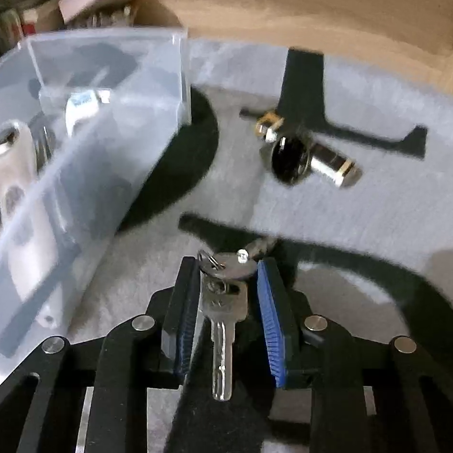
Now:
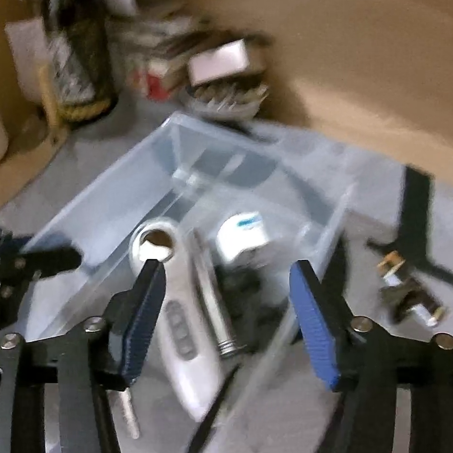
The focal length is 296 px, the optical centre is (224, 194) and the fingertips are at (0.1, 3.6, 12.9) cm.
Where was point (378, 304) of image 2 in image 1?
[260, 166]
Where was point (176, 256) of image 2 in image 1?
[15, 147]
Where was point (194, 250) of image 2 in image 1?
[41, 145]
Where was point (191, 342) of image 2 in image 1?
[26, 227]
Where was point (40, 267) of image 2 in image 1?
out of view
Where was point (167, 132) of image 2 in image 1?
[23, 51]
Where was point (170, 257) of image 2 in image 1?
[10, 150]
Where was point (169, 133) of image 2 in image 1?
[26, 51]
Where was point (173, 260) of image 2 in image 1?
[13, 150]
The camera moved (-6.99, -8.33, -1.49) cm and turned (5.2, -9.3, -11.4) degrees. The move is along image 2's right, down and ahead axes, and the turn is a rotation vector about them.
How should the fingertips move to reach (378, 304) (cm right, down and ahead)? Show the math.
Same point in image 1: (260, 166)
Lens distortion: too large to triangulate
Depth by eye ≈ 20.9 cm
Right of the camera ≈ 12.7 cm
Down from the camera ≈ 9.1 cm
From the fingertips = (right, down, depth) - fingertips = (12.7, 9.1, 20.9) - (0.1, 3.6, 12.9) = (12.6, 5.5, 8.0) cm
Between the fingers? no
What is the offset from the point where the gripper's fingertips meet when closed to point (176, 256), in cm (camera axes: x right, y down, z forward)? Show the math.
Same point in image 1: (15, 147)
Lens distortion: too large to triangulate
Depth by eye ≈ 19.7 cm
Right of the camera = (x - centre x) * depth / focal length = (176 - 224) * 19.7 / 296 = -3.2 cm
Down from the camera = (y - centre y) * depth / focal length = (256 - 194) * 19.7 / 296 = 4.1 cm
From the fingertips = (right, down, depth) - fingertips = (-3.2, 4.1, 19.7) - (0.1, 3.6, 12.9) = (-3.3, 0.5, 6.8) cm
Between the fingers? no
